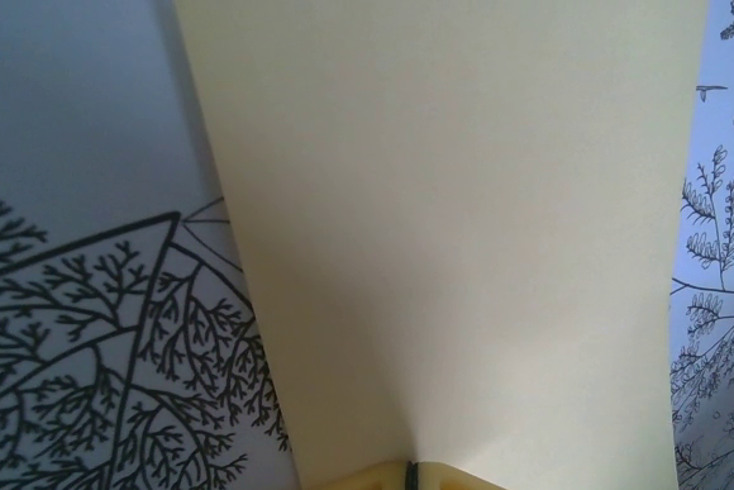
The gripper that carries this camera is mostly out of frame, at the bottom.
Relative to where the gripper currently aims, the grey floral cloth at <105, 355> lies 1.5 in left and 1.6 in up.
